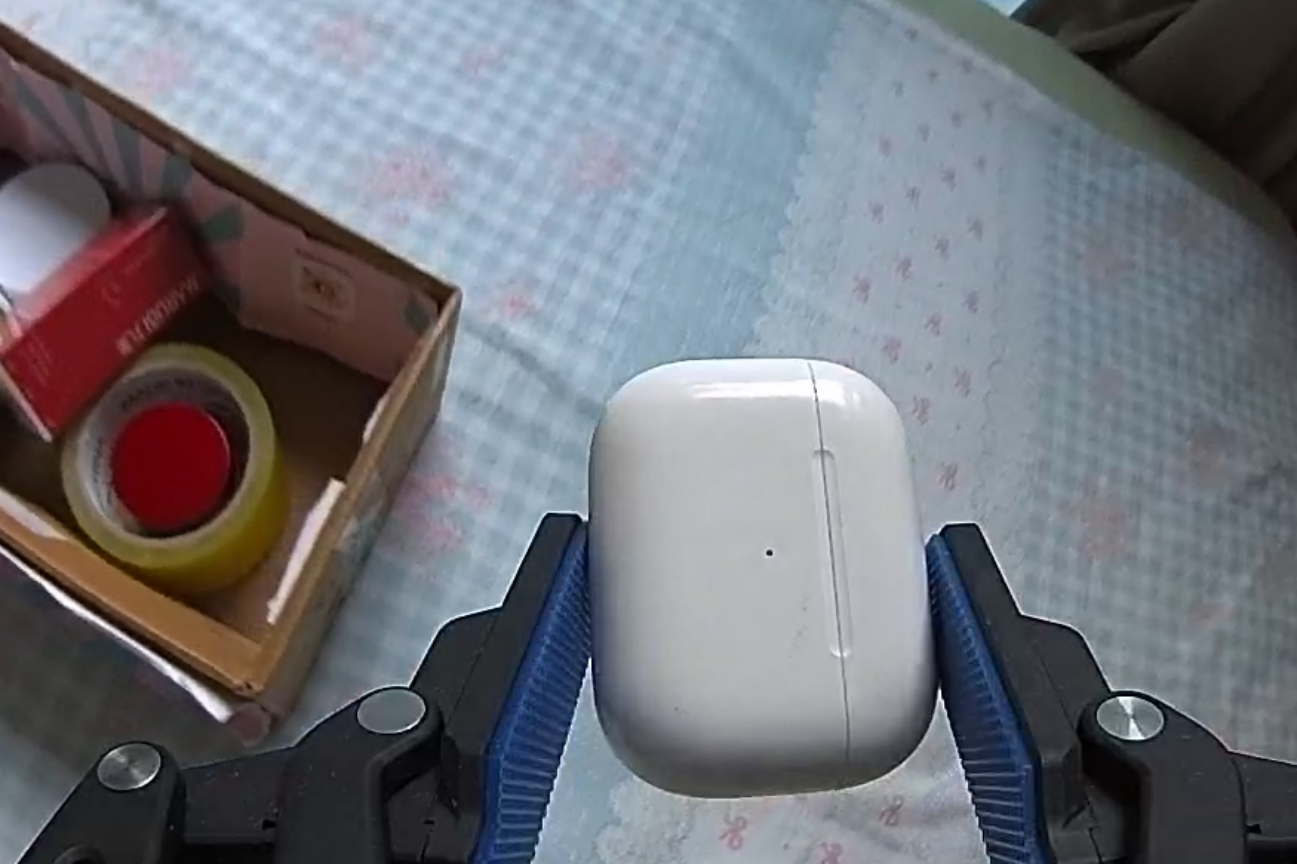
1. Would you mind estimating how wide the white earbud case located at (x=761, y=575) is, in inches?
1.6 inches.
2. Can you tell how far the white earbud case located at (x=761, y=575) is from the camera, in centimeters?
10.1 centimeters.
